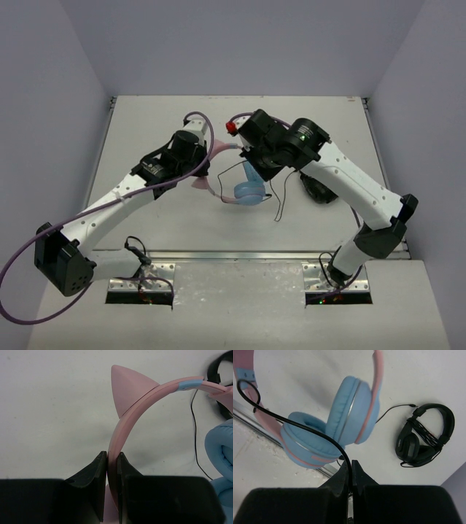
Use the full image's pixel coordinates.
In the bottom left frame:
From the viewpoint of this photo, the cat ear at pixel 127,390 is 0.128 metres away.
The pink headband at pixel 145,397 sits 0.121 metres from the camera.
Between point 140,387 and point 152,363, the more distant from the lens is point 152,363.
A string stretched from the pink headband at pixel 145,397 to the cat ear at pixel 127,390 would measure 0.019 metres.
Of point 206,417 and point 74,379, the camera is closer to point 74,379.
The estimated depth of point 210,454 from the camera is 0.167 metres.
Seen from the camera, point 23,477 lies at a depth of 0.307 metres.
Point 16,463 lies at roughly 0.305 metres from the camera.
